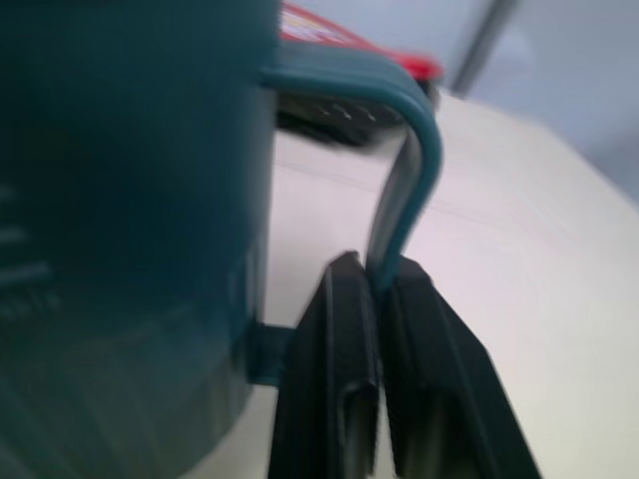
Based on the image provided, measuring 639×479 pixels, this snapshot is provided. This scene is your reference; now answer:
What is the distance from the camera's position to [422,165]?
0.201 ft

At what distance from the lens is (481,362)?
0.061 meters

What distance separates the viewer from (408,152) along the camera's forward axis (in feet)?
0.217

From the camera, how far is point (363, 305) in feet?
0.220

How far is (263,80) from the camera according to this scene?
0.187ft

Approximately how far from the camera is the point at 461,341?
0.206 feet

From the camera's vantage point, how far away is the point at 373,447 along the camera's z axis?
0.064 metres

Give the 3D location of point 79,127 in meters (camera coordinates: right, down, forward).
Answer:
(-0.028, -0.013, 0.047)

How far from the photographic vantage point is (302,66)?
0.057 metres

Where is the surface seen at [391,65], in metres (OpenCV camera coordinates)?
(0.012, -0.028, 0.063)

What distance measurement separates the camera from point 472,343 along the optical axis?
0.207 feet

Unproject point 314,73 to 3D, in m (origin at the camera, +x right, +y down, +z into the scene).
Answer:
(0.000, -0.024, 0.056)
